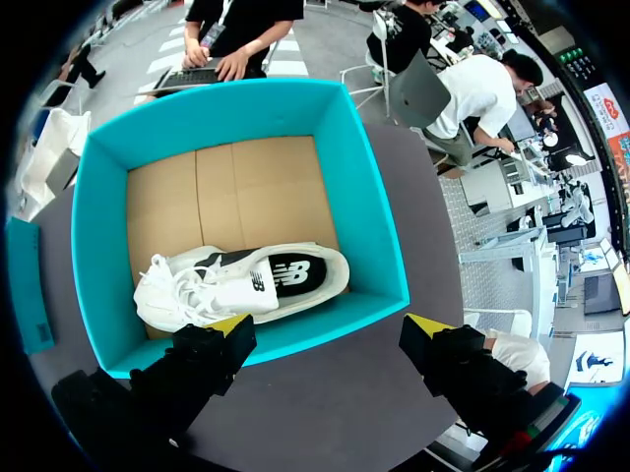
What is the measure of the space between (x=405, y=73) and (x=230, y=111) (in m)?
1.034

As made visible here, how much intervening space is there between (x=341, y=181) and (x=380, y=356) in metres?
0.322

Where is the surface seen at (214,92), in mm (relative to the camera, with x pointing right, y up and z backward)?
(-137, 177, -169)

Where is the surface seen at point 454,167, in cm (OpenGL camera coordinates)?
(100.6, 60.1, -137.6)

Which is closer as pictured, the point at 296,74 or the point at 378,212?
the point at 378,212

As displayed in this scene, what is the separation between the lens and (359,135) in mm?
222

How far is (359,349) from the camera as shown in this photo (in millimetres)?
333

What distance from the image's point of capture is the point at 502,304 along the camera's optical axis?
1.874 m

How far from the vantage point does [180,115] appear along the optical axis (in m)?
0.176

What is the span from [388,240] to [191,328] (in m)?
0.201

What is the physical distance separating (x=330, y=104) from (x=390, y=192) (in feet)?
0.705

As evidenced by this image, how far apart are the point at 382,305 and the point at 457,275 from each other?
35.3 cm

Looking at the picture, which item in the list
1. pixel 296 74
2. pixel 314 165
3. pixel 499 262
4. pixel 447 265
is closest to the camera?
pixel 314 165

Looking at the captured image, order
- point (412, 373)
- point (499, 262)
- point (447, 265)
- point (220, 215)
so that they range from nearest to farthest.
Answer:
1. point (220, 215)
2. point (412, 373)
3. point (447, 265)
4. point (499, 262)

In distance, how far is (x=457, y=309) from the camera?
441 millimetres

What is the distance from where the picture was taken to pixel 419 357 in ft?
0.261

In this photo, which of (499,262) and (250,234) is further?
(499,262)

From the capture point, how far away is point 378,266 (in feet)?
0.818

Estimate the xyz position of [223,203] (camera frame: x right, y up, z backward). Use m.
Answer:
(-0.160, 0.059, -0.281)

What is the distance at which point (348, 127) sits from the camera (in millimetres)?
237

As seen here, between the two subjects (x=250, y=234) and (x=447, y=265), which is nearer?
(x=250, y=234)

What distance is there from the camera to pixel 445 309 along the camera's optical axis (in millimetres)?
420

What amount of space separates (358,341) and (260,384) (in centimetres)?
18.7
